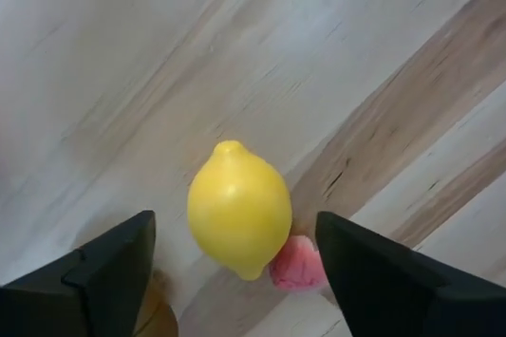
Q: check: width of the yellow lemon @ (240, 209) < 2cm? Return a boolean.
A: false
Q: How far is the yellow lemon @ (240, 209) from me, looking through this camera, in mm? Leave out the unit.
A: 116
